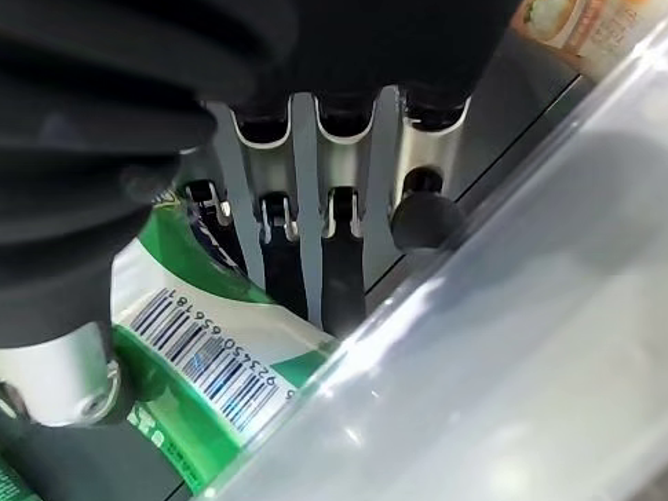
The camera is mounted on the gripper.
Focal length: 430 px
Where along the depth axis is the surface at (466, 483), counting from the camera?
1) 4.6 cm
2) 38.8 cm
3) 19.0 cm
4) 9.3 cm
4
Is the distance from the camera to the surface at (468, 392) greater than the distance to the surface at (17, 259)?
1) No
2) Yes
2
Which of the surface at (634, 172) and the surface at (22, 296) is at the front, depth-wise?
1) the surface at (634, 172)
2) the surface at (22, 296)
2
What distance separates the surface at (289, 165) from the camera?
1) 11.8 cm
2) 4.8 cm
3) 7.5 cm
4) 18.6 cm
1
